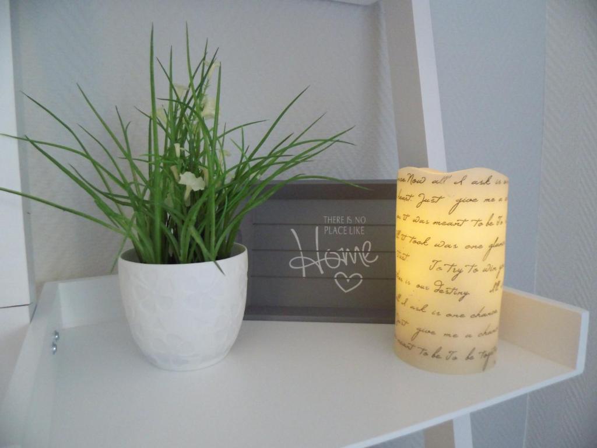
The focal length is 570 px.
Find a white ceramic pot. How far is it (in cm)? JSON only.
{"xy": [183, 308], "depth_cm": 42.4}
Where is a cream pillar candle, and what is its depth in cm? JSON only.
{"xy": [449, 267], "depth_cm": 43.4}
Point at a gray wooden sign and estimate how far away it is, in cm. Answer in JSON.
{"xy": [323, 253], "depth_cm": 55.7}
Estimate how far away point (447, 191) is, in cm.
43.1
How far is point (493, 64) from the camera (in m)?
0.709
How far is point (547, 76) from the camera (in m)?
0.741
